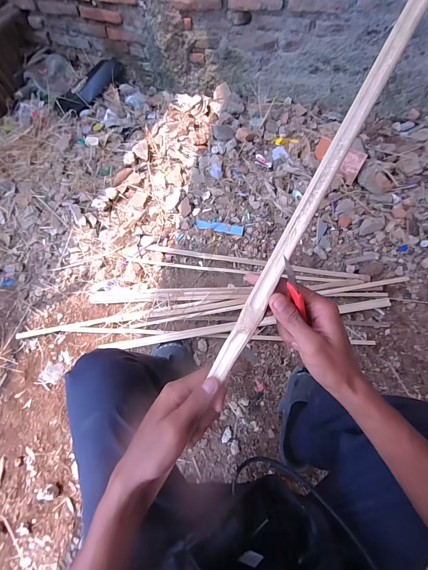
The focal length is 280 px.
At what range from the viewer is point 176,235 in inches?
43.79

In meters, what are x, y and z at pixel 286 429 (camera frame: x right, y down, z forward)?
(0.205, 0.407, 0.790)

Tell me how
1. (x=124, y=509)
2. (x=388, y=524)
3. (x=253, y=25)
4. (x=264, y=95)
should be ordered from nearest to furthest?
(x=124, y=509)
(x=388, y=524)
(x=253, y=25)
(x=264, y=95)

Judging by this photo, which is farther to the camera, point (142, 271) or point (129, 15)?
point (129, 15)

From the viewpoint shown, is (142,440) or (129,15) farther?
(129,15)

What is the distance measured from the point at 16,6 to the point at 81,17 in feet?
1.09

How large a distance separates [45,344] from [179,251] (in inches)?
22.77

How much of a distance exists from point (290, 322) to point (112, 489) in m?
0.26

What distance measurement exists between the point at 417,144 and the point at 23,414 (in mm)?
1832

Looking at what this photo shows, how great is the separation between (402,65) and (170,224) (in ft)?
3.79

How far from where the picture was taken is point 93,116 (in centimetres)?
136.6

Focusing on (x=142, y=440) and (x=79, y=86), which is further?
(x=79, y=86)

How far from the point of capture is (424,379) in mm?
881

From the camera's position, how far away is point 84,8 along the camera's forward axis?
1.26 meters

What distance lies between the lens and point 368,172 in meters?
1.11

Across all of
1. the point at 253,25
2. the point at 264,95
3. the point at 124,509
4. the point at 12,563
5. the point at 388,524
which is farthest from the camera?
the point at 264,95

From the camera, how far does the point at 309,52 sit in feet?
3.82

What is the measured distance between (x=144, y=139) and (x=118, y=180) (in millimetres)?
238

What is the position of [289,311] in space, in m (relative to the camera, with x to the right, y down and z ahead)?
(0.078, 0.028, 0.291)

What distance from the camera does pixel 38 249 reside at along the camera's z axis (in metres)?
1.14

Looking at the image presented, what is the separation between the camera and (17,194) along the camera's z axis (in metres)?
1.20

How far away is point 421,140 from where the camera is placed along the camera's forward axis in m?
1.23

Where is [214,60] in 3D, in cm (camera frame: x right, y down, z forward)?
(0.3, -102.0, 127.1)
